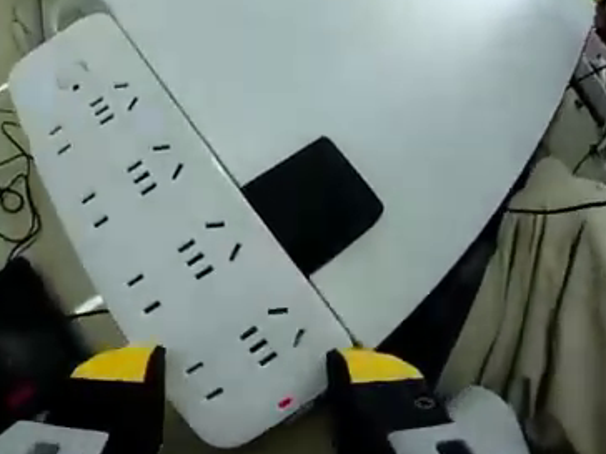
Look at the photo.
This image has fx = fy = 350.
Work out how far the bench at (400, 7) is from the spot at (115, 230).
About 10.2 in.
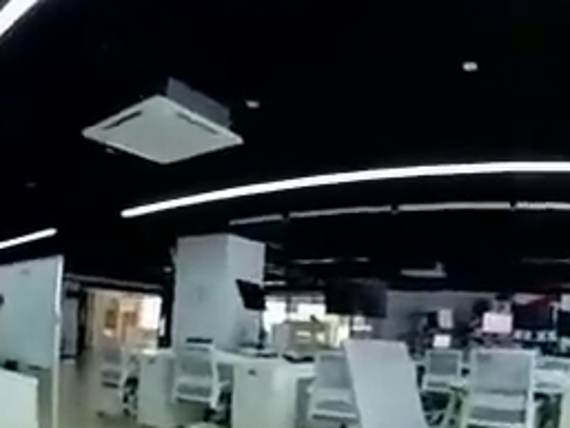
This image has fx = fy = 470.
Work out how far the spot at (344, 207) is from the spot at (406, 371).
About 138.4 in.
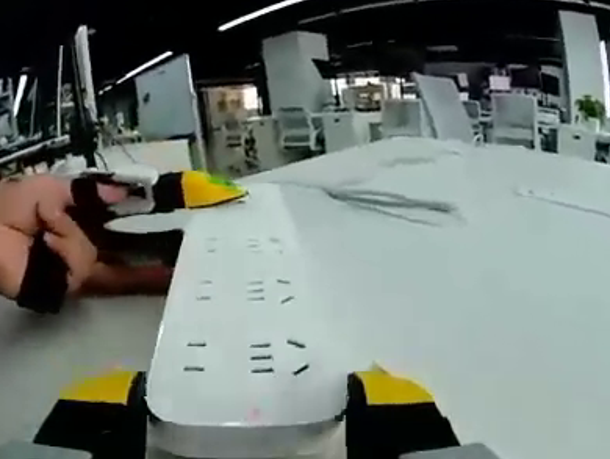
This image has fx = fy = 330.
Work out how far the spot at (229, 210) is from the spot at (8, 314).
About 8.5 in.
